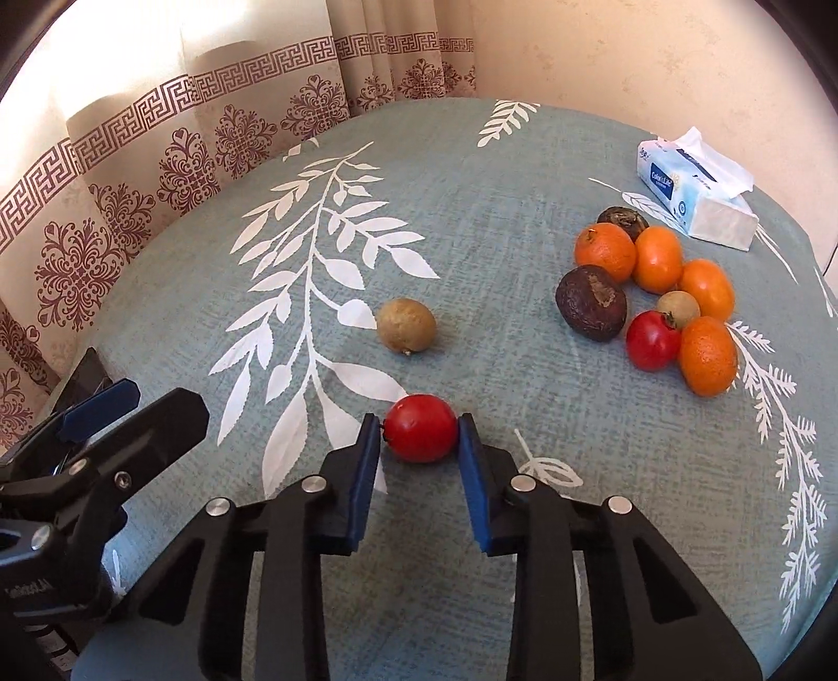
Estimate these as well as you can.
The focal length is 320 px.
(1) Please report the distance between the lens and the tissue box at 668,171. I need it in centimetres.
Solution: 19.4 centimetres.
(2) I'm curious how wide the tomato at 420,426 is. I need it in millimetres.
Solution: 28 millimetres.
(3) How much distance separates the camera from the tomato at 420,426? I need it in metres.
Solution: 0.112 metres.
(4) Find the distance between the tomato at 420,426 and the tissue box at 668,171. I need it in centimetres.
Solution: 30.7 centimetres.
